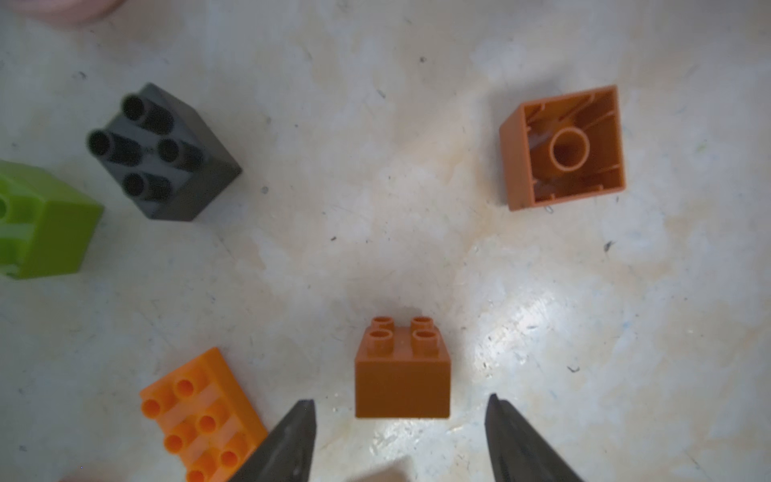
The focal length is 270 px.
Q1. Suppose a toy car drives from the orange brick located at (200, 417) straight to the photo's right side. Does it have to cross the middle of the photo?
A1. yes

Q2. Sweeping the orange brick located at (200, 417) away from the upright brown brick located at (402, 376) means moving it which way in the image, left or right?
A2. left

